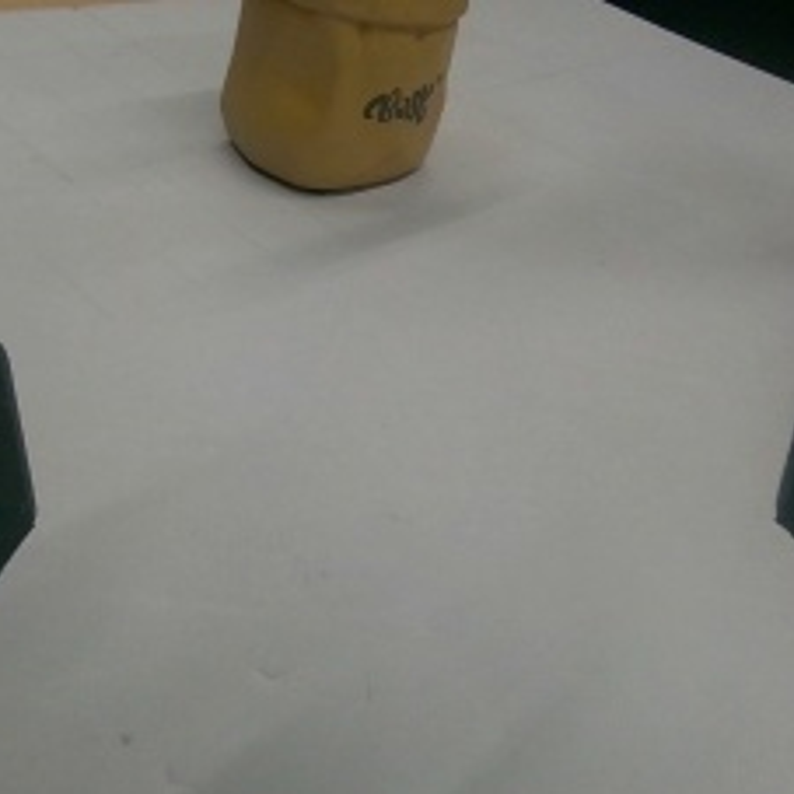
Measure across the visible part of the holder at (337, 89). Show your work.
True size ≈ 8.2 cm
Edge pixels: (222, 96), (445, 96)
Size in pixels = 445 − 222 = 223 px
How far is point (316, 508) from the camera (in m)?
0.172
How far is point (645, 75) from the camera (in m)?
0.473
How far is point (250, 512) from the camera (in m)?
0.168
